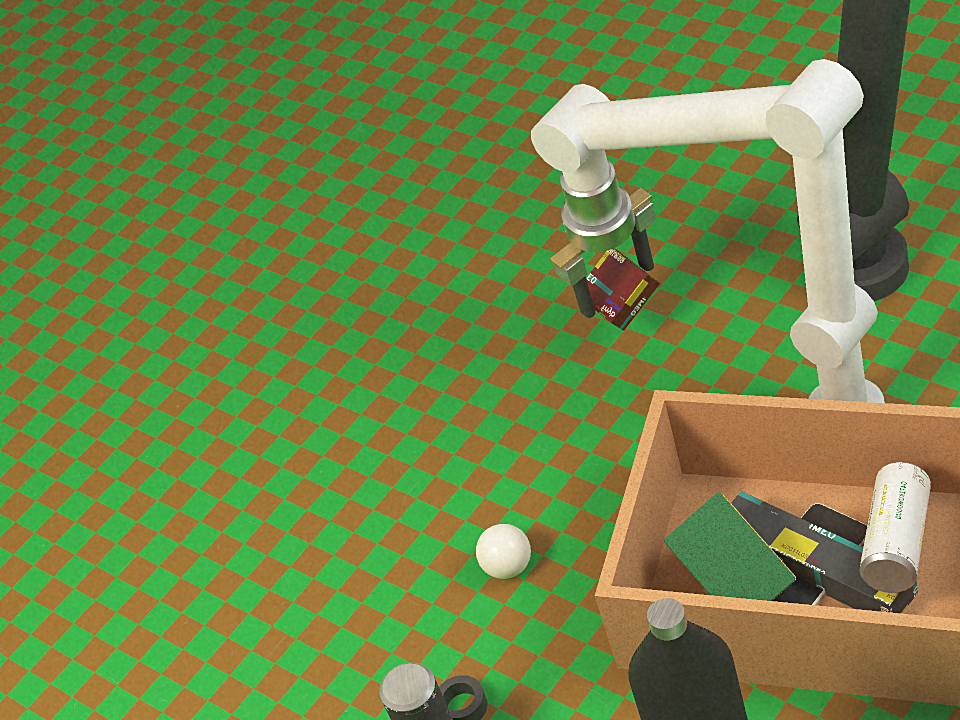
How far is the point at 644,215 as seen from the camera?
2.054 meters

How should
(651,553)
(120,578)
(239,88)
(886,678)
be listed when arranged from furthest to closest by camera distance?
(239,88), (120,578), (651,553), (886,678)

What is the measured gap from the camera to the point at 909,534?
5.915 feet

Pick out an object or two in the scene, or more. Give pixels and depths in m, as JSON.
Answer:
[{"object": "can", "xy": [895, 527], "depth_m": 1.805}, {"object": "sponge", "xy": [728, 553], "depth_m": 1.848}]

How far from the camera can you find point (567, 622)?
6.318 feet

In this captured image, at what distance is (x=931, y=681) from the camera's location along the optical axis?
1.741 metres

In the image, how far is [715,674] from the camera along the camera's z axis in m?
1.547

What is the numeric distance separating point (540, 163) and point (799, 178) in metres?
0.717

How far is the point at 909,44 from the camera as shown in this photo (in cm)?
242.3

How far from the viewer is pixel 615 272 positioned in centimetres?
211.1

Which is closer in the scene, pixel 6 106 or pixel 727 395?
pixel 727 395

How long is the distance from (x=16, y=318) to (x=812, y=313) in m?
1.090

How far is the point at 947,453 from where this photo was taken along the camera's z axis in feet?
6.164

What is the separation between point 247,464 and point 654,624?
2.573 feet

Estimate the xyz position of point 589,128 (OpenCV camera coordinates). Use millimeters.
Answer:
(107, -227, 1872)

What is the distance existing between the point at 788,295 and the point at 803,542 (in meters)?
0.387

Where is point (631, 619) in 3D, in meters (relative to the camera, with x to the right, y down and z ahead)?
(0.143, 0.245, 1.802)

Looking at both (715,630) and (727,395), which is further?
(727,395)
